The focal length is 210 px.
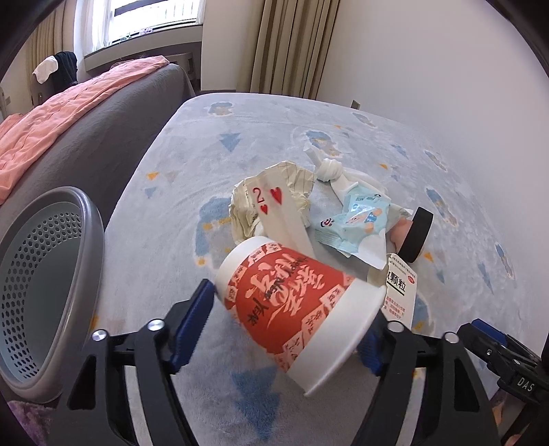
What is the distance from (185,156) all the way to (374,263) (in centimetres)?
24.7

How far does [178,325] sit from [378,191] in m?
0.237

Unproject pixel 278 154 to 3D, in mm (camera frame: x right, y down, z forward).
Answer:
(3, -108, 270)

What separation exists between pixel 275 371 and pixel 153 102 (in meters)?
0.842

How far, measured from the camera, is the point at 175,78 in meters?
0.682

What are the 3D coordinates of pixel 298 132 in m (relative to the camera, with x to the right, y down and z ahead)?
(0.037, -0.170, 0.322)

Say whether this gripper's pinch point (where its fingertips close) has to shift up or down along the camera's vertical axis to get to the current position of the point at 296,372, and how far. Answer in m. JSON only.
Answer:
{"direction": "down", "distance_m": 0.022}

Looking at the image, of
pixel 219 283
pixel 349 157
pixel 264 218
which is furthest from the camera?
pixel 349 157

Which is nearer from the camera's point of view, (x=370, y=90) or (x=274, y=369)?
(x=274, y=369)

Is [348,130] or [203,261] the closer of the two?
[203,261]

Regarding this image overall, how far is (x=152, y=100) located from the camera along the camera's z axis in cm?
54.5

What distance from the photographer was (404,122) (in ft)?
2.307

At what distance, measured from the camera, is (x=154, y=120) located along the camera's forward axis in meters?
0.594

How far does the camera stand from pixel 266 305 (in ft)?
0.294

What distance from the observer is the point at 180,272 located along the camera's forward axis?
153 millimetres

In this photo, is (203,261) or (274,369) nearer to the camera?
(274,369)

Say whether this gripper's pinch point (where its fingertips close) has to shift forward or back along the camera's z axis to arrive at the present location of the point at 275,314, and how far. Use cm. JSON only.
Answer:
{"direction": "back", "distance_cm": 4.5}

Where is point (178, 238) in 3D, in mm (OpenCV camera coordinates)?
(-85, 4, 171)

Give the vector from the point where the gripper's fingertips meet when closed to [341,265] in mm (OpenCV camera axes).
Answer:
(58, -7, 48)

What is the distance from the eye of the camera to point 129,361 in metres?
0.058

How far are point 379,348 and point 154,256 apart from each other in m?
0.170

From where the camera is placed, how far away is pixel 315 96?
62.49 inches

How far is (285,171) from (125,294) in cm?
17.0

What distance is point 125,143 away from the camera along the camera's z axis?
0.445 m

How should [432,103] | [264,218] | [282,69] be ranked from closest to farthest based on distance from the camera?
[264,218]
[432,103]
[282,69]

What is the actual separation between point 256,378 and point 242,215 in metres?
0.119

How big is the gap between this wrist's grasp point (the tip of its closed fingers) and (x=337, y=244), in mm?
67
